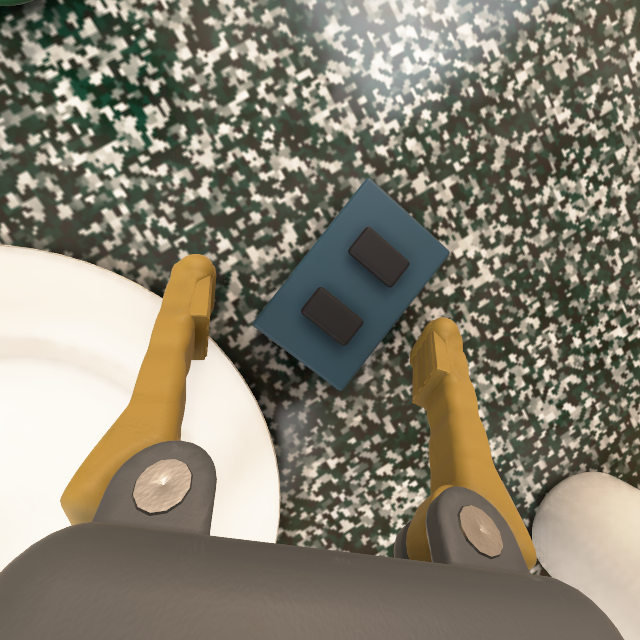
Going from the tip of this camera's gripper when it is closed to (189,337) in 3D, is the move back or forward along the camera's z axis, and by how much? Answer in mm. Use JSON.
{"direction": "back", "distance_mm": 49}

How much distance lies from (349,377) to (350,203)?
8.4 centimetres

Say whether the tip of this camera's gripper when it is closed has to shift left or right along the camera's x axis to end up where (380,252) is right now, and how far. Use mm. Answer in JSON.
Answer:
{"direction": "right", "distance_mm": 27}

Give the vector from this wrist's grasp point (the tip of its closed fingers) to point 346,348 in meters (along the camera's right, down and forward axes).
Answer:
(0.012, 0.018, 0.000)

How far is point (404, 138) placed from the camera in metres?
0.156

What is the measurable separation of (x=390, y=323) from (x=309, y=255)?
5.2 cm

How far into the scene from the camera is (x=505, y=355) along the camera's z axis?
175mm

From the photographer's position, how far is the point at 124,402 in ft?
0.478

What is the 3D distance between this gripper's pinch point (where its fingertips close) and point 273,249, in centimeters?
4.7

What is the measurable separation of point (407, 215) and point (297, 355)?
0.283 feet

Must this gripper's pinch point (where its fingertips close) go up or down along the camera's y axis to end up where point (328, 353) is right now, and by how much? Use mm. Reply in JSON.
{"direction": "down", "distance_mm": 21}

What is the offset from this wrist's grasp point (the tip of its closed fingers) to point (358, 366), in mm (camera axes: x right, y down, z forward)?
(18, 27, 1)

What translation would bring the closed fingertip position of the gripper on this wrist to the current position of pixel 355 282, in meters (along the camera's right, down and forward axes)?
(0.016, -0.014, -0.002)

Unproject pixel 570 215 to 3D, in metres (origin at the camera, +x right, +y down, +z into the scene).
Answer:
(0.156, -0.065, 0.172)

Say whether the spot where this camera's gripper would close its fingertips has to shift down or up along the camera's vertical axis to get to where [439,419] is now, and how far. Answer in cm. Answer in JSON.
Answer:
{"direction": "down", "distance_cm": 3.9}

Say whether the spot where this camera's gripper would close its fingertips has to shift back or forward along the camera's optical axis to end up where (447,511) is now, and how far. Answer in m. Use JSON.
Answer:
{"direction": "back", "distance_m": 0.076}

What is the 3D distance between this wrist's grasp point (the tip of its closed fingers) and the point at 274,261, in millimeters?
43

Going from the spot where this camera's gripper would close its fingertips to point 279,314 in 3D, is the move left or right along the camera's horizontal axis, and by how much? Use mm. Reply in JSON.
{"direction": "left", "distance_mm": 20}

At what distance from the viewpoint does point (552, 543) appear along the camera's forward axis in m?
0.170

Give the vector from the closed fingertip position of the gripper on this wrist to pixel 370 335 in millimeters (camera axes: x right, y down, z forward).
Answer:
(24, 12, 1)
